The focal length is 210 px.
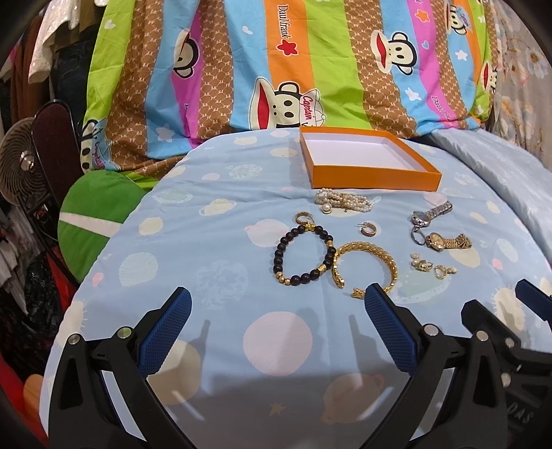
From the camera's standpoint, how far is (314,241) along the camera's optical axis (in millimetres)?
201

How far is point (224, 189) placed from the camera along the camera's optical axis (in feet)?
0.93

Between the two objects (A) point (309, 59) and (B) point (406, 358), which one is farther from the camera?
(A) point (309, 59)

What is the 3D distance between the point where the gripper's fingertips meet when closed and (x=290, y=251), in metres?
0.07

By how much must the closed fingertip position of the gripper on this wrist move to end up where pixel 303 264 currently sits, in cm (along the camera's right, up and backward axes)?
(2.4, 0.0, -5.1)

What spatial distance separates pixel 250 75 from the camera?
1.620 ft

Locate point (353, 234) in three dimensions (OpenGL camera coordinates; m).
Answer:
(0.078, -0.010, -0.204)

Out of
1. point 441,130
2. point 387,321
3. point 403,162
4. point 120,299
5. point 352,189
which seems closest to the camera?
point 387,321

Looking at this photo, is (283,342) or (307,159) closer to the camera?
(283,342)

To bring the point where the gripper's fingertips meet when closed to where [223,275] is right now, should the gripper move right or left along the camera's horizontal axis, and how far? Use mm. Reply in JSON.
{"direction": "left", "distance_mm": 44}

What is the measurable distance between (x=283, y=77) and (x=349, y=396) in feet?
2.19

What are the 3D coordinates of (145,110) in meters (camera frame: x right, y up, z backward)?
(-0.361, 0.314, -0.445)

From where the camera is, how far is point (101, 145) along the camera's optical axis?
0.39m

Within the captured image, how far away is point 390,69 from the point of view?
1.647 ft

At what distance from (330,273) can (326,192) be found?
10.6cm

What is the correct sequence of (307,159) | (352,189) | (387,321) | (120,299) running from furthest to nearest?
(307,159)
(352,189)
(120,299)
(387,321)

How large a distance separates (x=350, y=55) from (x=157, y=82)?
0.58 m

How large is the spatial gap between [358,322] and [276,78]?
0.61m

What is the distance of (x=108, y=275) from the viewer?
0.559ft

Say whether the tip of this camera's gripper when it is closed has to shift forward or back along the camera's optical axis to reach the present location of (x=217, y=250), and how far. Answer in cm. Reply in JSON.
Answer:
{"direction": "forward", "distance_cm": 6.7}

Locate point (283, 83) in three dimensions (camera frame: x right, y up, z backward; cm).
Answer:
(2.2, 40.0, -50.8)

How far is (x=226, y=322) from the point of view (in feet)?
0.47

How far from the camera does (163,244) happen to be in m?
0.21

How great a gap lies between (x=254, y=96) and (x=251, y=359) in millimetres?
606

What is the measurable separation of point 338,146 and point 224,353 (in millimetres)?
394

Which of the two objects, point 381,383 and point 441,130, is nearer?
point 381,383

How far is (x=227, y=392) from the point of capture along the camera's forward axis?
0.10m
